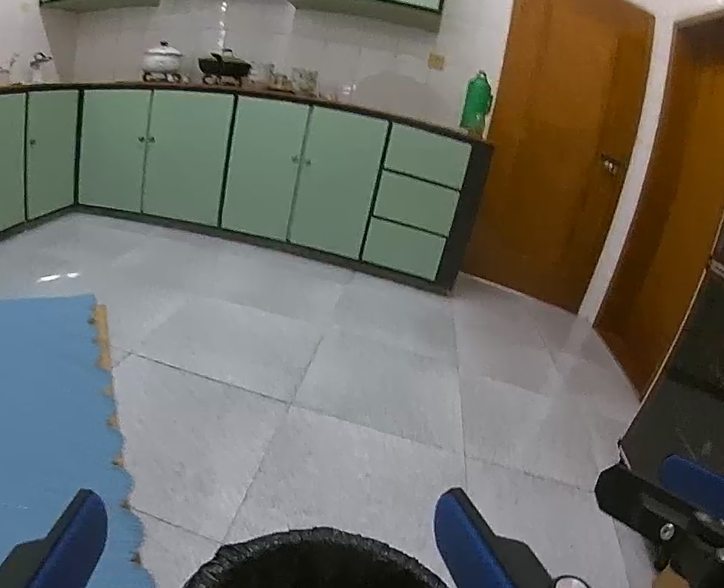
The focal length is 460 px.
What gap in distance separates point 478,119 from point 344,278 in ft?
3.482

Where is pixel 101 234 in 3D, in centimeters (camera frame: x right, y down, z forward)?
(-128.4, -34.6, 206.8)

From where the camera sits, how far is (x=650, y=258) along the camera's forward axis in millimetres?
2448

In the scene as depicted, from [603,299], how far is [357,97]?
185.2 centimetres

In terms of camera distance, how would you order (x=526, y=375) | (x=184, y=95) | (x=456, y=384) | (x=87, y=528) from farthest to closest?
(x=184, y=95) > (x=526, y=375) > (x=456, y=384) > (x=87, y=528)

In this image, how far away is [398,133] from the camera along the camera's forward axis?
80.37 inches

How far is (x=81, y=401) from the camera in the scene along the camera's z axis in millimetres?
280

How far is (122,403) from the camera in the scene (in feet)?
3.316

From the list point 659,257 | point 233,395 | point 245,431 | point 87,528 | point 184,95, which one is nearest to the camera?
point 87,528

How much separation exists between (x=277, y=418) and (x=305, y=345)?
40.2 centimetres

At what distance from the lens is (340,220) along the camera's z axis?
7.276ft

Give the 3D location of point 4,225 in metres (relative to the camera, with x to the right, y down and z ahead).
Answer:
(-1.685, -0.420, 1.748)

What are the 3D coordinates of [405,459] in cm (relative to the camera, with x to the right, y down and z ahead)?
(11.8, 40.7, 110.8)

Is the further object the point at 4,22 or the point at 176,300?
the point at 4,22

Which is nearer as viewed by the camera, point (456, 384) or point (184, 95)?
point (456, 384)

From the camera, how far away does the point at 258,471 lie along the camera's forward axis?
93.7cm

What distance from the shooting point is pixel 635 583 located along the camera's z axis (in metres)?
0.873

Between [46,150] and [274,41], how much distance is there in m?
1.411

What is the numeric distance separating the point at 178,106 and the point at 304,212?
85.0cm

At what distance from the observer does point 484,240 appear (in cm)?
270.6

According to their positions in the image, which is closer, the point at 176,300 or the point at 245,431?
the point at 245,431

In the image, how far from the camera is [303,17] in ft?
7.749

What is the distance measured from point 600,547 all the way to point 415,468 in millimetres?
567
